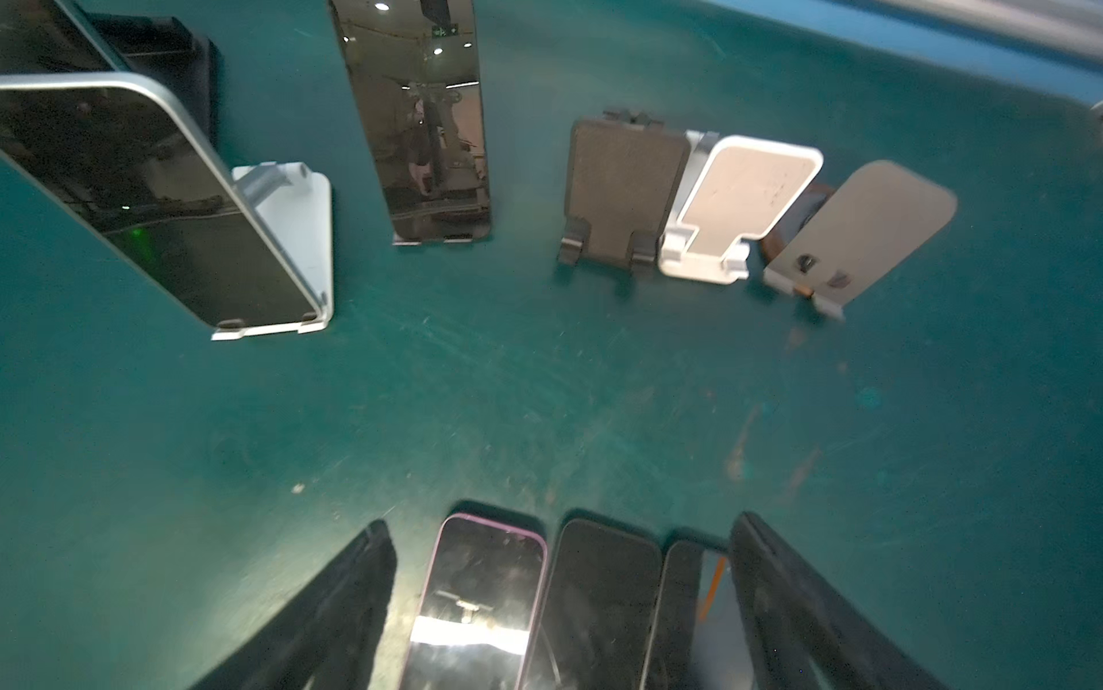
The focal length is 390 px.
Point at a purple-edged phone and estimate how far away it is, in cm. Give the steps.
Position in the image: (473, 624)
Endpoints: (421, 598), (532, 626)
Size in the image = √((532 − 421)² + (626 − 598)²) = 114 px
True size ≈ 7.2 cm
Depth = focal length × true size ÷ size in the image = 390 × 7.2 ÷ 114 = 24.6 cm
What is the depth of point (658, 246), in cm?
30.1
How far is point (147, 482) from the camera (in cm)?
25.0
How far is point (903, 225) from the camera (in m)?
0.25
